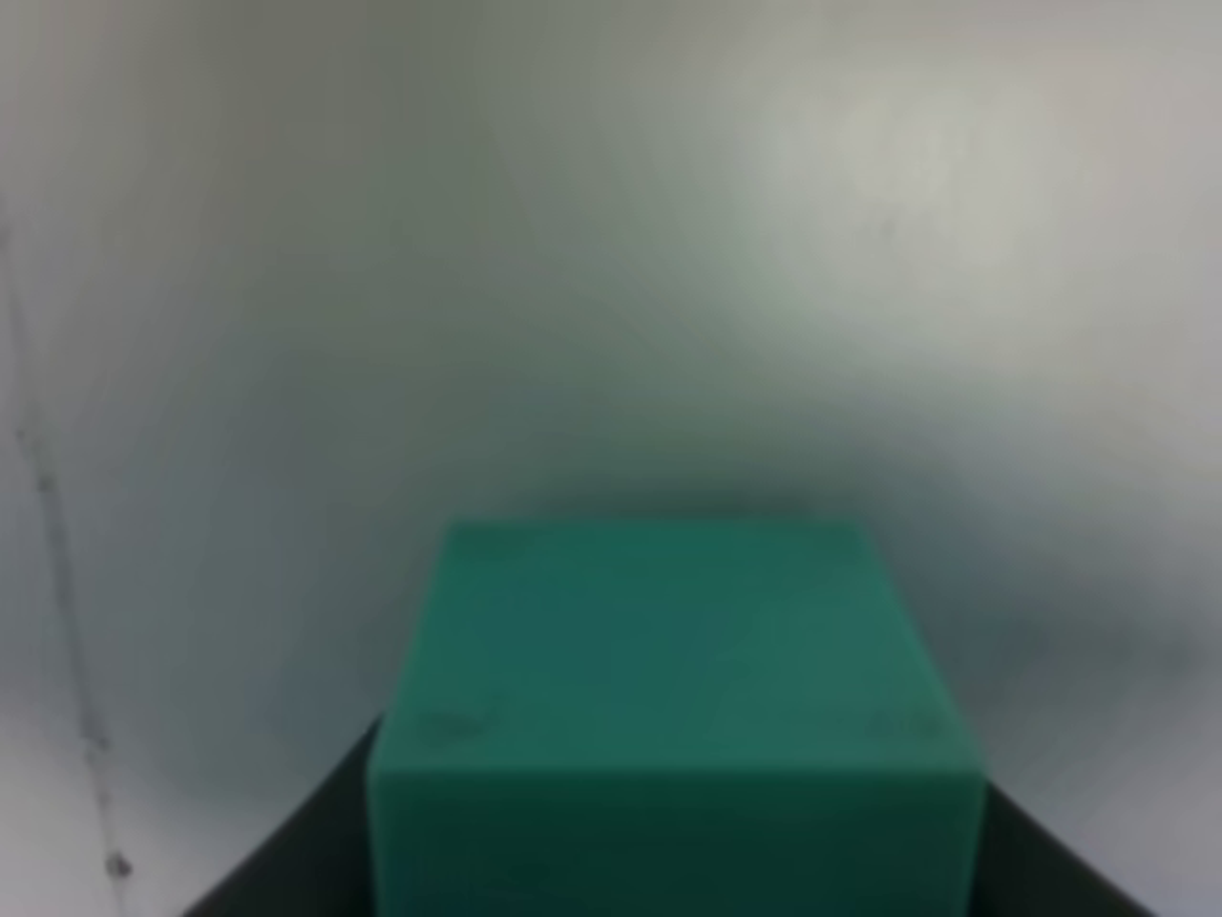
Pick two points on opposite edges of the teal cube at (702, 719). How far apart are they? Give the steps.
Physical size ≈ 4.2 cm
Endpoints: (386, 719), (959, 719)
Apparent size = 959 − 386 = 573 px
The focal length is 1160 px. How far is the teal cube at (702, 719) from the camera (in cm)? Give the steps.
Distance from the camera = focal length × physical size / apparent size = 1160 × 4.2 / 573 = 8.5 cm
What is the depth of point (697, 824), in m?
0.081
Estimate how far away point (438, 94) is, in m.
0.103
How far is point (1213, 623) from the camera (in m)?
0.118
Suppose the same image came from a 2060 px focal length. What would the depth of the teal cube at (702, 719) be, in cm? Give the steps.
Distance from the camera = focal length × physical size / apparent size = 2060 × 4.2 / 573 = 15.1 cm
